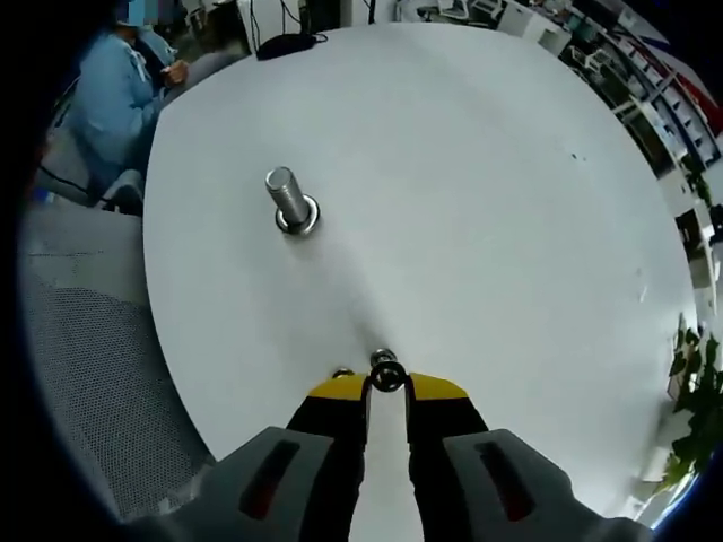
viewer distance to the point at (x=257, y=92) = 9.4 inches
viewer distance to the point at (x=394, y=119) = 9.0 inches
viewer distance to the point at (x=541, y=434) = 6.3 inches
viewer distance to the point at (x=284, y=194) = 5.4 inches
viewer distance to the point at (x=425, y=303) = 7.3 inches
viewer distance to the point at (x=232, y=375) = 6.3 inches
